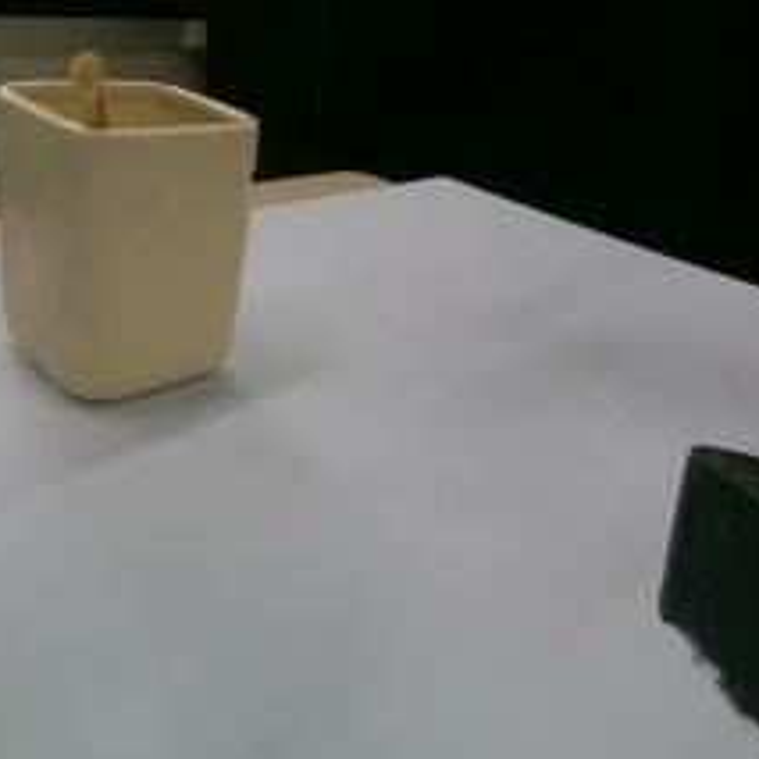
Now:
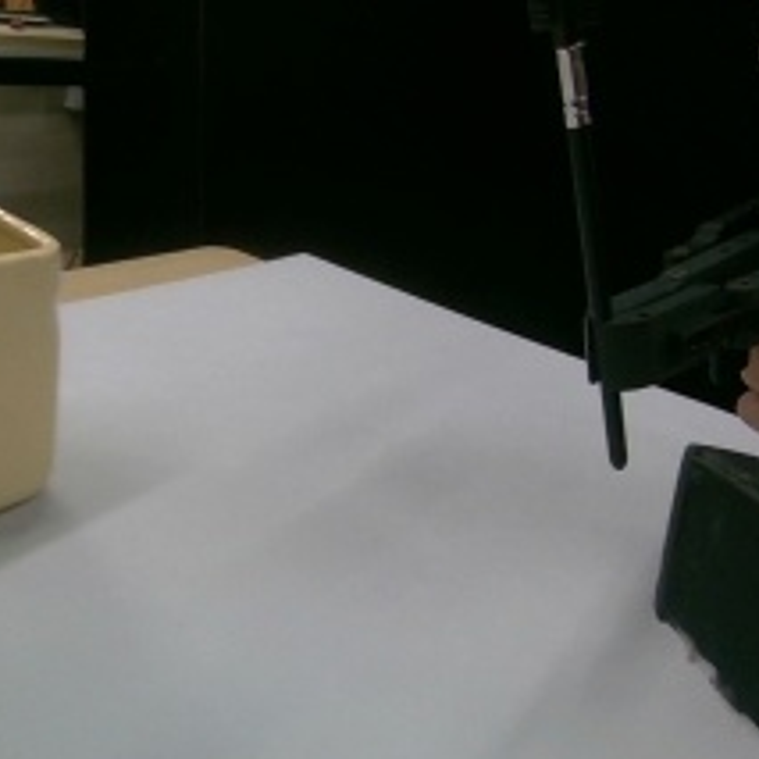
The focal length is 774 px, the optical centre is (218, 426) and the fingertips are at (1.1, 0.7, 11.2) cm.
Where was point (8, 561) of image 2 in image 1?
[191, 427]
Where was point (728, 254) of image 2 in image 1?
out of view
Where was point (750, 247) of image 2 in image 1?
out of view
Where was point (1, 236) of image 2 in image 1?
[198, 116]
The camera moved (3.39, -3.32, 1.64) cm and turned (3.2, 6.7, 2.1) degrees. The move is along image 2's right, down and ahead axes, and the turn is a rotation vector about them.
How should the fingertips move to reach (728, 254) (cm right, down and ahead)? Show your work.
Same point in image 1: out of view, so can't triangulate
Depth by eye ≈ 25.7 cm
Right of the camera ≈ 17.1 cm
Down from the camera ≈ -5.8 cm
Offset = (right, down, depth) - fingertips = (17.1, -5.8, 25.7) - (1.1, 0.7, 11.2) = (16.0, -6.5, 14.5) cm
Between the fingers? no
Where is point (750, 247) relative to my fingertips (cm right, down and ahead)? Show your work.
Same point in image 1: out of view, so can't triangulate
Depth by eye ≈ 26.0 cm
Right of the camera ≈ 18.1 cm
Down from the camera ≈ -6.1 cm
Offset = (right, down, depth) - fingertips = (18.1, -6.1, 26.0) - (1.1, 0.7, 11.2) = (17.0, -6.8, 14.8) cm
Between the fingers? no
